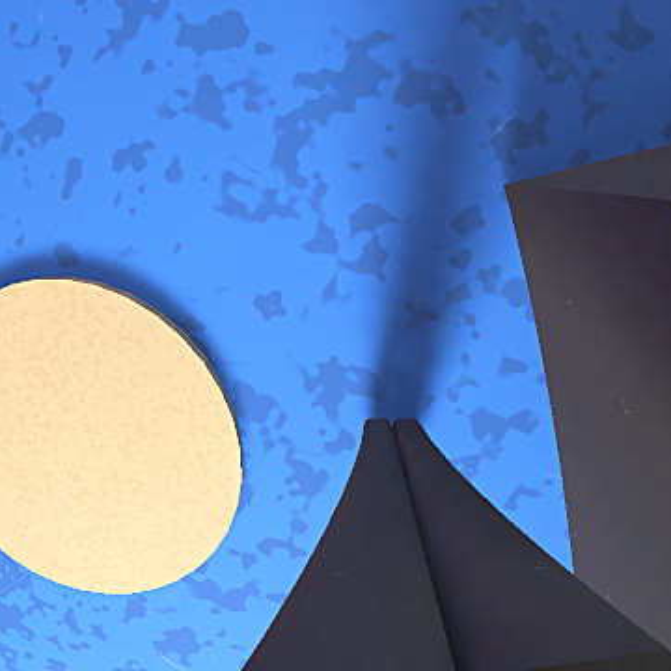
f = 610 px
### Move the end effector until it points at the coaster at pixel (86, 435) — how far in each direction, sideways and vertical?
Left by 7.9 centimeters; up by 0.1 centimeters

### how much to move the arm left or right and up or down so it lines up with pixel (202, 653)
Left by 5.6 centimeters; down by 7.8 centimeters

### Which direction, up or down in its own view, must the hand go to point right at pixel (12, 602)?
Down

